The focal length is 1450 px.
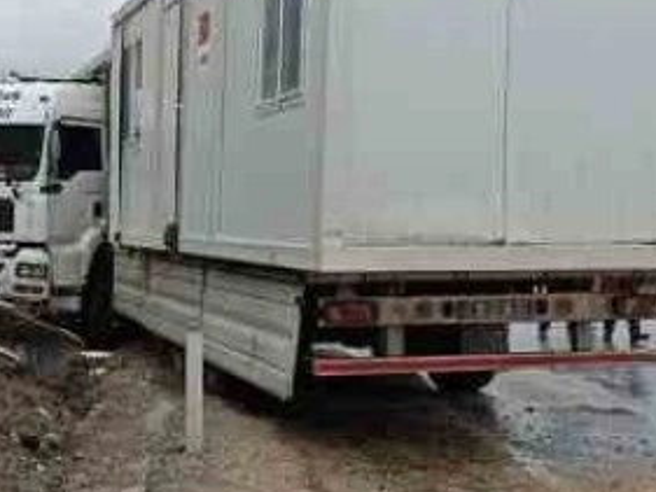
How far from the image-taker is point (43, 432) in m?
8.95

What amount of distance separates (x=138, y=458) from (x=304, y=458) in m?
0.96

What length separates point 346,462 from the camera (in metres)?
8.32

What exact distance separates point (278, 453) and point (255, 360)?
73 cm

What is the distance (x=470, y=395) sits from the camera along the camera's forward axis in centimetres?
1114

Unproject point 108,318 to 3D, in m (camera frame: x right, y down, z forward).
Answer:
(-2.20, 0.73, 14.40)

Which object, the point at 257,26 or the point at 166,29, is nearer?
the point at 257,26

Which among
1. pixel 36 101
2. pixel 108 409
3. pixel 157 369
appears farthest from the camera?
pixel 36 101

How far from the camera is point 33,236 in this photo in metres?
14.2

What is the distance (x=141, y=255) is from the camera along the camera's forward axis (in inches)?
494

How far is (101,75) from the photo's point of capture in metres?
15.0

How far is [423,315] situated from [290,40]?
1722mm

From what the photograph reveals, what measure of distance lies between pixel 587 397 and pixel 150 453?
4273 millimetres

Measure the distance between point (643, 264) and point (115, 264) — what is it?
675 centimetres

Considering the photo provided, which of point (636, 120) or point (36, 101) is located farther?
point (36, 101)

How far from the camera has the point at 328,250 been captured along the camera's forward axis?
299 inches

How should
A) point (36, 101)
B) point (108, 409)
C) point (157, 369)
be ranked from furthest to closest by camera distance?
point (36, 101), point (157, 369), point (108, 409)

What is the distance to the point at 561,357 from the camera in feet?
28.5

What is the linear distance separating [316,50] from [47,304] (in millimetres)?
7368

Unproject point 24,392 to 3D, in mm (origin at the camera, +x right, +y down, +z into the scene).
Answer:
(-2133, 1038, 10037)

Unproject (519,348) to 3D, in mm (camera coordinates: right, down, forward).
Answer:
(1198, 647, 9315)

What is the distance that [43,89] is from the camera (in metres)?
14.8

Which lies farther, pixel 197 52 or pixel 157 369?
pixel 157 369
